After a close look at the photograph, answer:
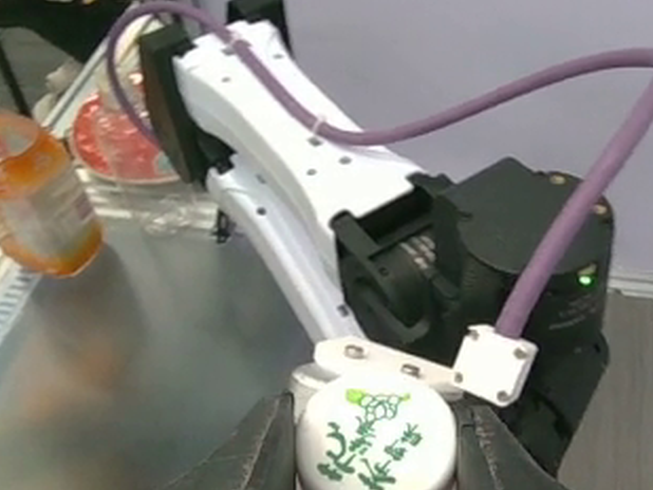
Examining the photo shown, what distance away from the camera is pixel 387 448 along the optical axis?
13.4 cm

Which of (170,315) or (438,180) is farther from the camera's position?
(170,315)

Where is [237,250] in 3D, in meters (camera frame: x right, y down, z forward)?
(-0.090, 0.007, 0.869)

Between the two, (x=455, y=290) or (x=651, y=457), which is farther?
(x=651, y=457)

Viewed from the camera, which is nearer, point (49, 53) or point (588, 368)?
point (588, 368)

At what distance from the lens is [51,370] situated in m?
0.79

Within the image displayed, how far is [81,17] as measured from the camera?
1.33 m

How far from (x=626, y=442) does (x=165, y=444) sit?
0.39m

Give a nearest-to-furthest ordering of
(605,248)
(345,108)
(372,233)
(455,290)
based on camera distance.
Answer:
1. (605,248)
2. (455,290)
3. (372,233)
4. (345,108)

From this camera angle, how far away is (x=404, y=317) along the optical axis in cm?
35.8

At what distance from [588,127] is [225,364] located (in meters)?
0.39

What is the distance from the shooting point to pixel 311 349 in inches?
30.34

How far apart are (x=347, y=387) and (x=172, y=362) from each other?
65.9 cm

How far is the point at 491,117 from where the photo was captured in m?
0.76

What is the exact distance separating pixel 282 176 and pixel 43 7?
1078 millimetres

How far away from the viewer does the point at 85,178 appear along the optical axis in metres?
0.97

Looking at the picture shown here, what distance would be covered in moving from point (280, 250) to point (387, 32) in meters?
0.27

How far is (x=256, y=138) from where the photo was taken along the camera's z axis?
0.45 metres

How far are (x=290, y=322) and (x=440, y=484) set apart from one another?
668mm

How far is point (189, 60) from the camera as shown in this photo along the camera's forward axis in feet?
1.63

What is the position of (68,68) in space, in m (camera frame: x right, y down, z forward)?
(-0.504, -0.344, 1.715)

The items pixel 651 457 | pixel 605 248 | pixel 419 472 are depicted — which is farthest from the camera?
pixel 651 457

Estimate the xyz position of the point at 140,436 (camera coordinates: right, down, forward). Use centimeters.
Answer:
(-16.2, 16.8, 72.9)
